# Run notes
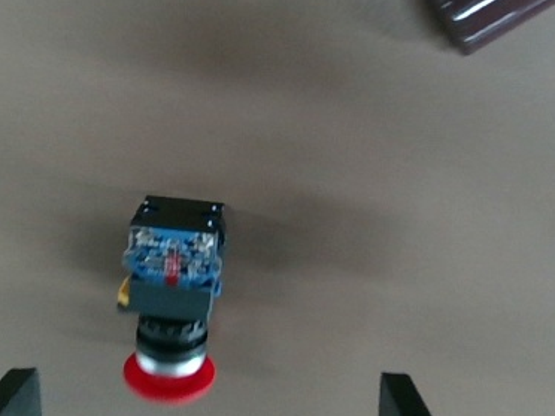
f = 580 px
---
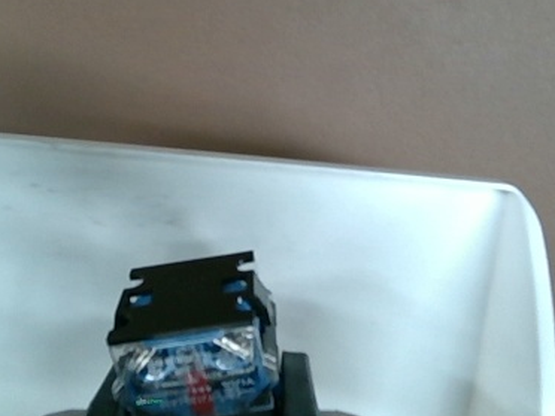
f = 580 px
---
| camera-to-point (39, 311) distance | 241 mm |
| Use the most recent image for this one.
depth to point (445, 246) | 203 mm |
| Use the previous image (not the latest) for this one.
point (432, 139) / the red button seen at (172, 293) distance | 117 mm |
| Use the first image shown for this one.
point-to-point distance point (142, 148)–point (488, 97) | 135 mm |
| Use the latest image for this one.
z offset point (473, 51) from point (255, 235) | 97 mm |
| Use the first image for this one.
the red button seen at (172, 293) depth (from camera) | 223 mm |
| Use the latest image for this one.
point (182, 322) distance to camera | 127 mm |
